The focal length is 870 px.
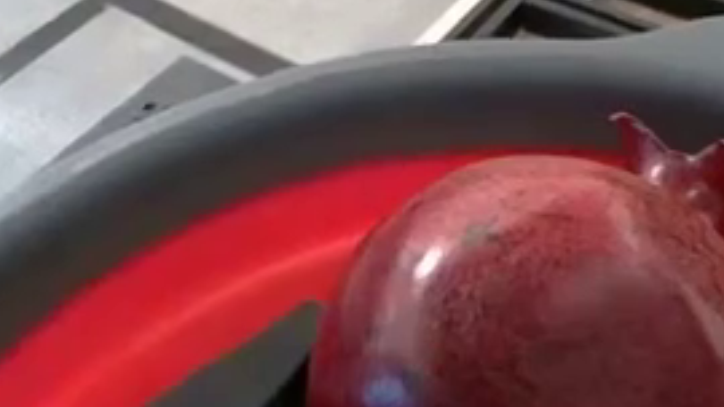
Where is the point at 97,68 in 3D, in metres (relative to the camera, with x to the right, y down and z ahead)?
(-0.511, -0.265, 1.760)

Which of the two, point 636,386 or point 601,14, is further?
point 601,14

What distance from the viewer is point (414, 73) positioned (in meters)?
0.139

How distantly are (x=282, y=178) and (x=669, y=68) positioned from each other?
64mm

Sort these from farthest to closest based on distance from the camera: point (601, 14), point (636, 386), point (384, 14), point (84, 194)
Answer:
1. point (384, 14)
2. point (601, 14)
3. point (84, 194)
4. point (636, 386)

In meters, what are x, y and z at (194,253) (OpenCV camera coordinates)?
(-0.026, 0.008, 0.141)

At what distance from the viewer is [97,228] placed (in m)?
0.133

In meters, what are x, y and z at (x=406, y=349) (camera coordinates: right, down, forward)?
(0.004, 0.013, 0.076)

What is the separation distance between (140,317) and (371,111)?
1.92 inches

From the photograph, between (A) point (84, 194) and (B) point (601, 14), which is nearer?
(A) point (84, 194)

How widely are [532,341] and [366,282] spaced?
0.018 meters

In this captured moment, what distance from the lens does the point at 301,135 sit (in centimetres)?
14.0

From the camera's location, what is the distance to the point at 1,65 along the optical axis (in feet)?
5.885

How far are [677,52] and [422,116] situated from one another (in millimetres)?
42

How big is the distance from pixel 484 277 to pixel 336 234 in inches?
2.89

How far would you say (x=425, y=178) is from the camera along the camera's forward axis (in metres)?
0.145

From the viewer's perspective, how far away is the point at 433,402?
0.241 ft

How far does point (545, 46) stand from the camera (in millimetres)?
140

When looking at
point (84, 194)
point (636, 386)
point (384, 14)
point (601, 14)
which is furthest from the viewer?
point (384, 14)

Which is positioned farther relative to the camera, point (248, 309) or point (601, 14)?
point (601, 14)

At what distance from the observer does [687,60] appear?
0.133 meters

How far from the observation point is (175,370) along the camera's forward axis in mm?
143

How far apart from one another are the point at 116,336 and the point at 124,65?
1.699m
